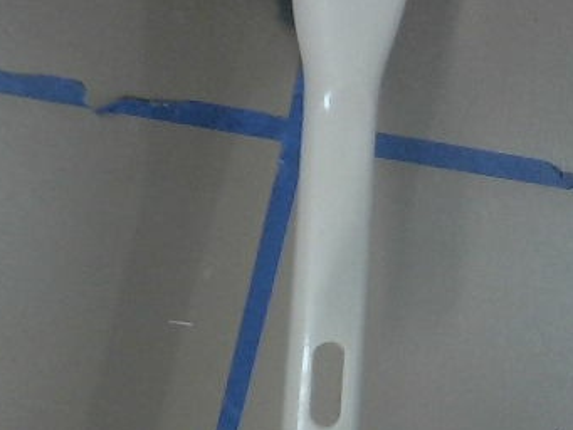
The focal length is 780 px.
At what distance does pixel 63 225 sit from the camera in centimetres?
31.1

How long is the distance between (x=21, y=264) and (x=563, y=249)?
8.94 inches

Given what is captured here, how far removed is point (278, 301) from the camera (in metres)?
0.33

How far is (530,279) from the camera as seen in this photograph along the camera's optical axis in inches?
13.46

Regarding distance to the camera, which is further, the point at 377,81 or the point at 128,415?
the point at 128,415

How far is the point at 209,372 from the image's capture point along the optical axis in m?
0.34

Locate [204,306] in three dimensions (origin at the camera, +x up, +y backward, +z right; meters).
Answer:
(-0.039, -0.329, -0.035)

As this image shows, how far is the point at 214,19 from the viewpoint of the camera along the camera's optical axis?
0.29m

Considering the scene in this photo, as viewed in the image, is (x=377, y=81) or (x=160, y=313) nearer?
(x=377, y=81)

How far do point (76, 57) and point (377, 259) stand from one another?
14.6cm

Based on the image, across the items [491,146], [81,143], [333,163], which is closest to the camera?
[333,163]

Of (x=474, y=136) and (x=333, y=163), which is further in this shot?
(x=474, y=136)

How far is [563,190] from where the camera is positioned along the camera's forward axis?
1.087 ft

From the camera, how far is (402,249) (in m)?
0.33

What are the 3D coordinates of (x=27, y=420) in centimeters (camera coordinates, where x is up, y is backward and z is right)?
(-9.3, -33.6, -11.6)

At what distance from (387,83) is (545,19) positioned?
0.06 m

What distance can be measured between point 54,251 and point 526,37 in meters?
0.20

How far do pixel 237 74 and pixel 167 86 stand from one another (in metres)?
0.03

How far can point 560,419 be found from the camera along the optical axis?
366mm

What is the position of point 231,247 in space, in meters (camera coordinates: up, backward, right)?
(-0.014, -0.322, -0.023)

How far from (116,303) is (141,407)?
0.05 meters

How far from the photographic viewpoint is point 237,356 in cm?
33.8

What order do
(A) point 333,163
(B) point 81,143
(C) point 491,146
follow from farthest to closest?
1. (C) point 491,146
2. (B) point 81,143
3. (A) point 333,163
